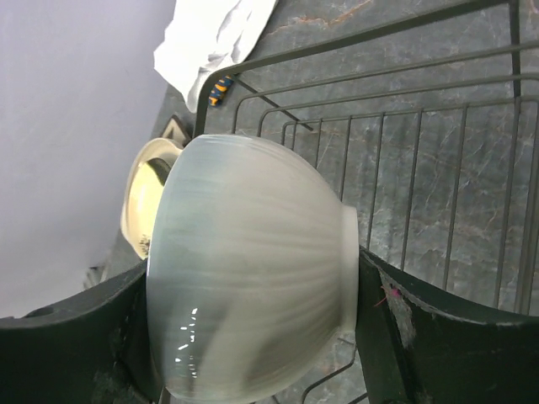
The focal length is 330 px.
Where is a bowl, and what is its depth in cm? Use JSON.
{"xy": [245, 203], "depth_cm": 10.3}
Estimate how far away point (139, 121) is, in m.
0.634
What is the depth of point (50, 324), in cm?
6.0
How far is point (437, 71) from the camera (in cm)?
26.4
